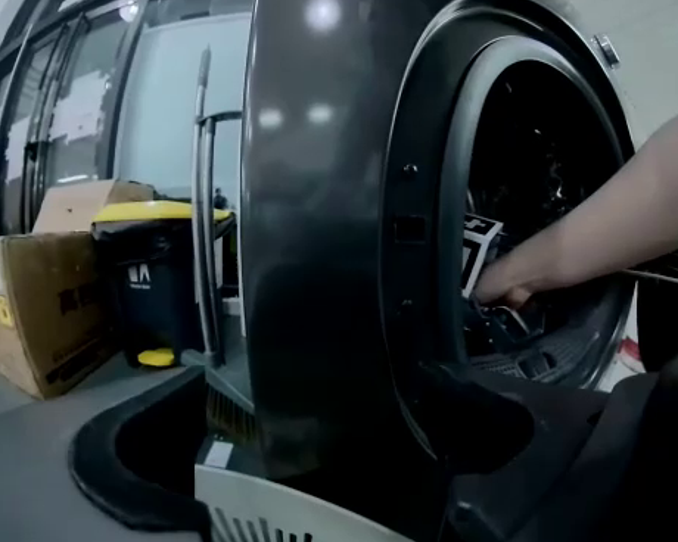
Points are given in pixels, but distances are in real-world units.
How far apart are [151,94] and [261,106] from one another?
1689 mm

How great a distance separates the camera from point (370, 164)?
0.272 ft

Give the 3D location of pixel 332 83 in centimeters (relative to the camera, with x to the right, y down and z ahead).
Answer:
(-0.1, -7.7, 7.4)

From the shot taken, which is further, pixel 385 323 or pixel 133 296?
pixel 133 296

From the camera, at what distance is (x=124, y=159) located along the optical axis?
89.9cm

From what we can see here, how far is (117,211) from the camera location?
0.436 metres

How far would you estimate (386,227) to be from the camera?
9.0cm

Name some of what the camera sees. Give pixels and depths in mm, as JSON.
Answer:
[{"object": "yellow lid", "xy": [145, 212], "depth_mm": 448}]

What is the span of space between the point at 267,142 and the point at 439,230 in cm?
8.0

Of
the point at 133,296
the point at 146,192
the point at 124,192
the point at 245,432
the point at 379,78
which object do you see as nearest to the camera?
the point at 379,78

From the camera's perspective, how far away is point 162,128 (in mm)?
927

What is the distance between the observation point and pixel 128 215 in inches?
17.08

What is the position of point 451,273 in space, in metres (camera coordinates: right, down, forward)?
(0.051, 0.001, 0.097)

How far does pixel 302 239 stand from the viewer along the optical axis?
8.4 centimetres

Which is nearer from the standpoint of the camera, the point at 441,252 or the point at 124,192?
the point at 441,252

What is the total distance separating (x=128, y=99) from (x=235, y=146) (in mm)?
868

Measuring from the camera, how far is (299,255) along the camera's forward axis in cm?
8.5

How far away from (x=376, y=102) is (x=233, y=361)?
0.483 meters
